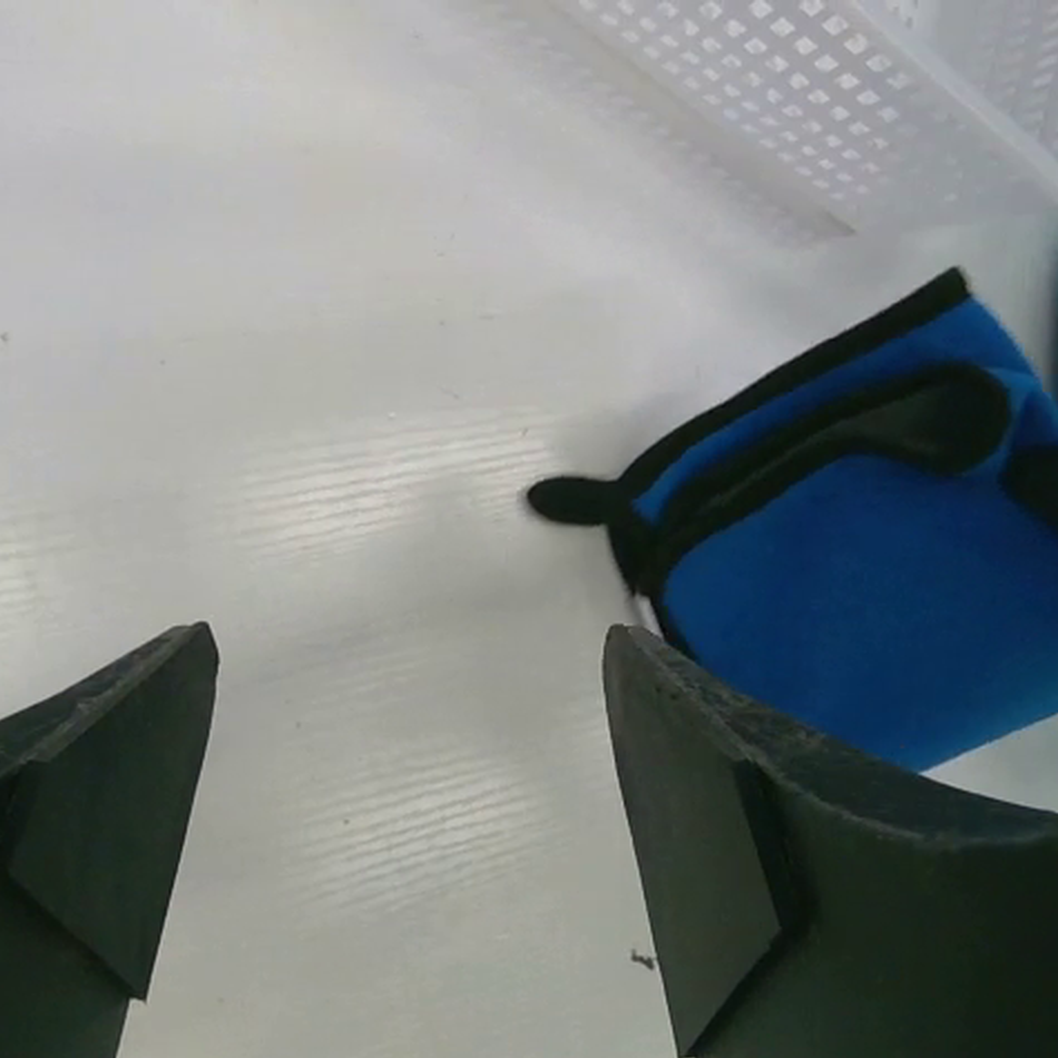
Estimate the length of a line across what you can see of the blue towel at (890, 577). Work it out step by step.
Physical size ≈ 13.4 cm
Endpoints: (783, 368), (977, 744)
Size in the image = √((977 − 783)² + (744 − 368)²) = 423 px
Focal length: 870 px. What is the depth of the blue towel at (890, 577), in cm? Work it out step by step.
Depth = focal length × physical size / size in the image = 870 × 13.4 / 423 = 27.6 cm
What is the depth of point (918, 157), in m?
0.326
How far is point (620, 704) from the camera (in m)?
0.146
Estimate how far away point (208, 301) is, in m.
0.279
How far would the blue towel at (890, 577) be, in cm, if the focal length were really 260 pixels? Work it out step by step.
Depth = focal length × physical size / size in the image = 260 × 13.4 / 423 = 8.2 cm
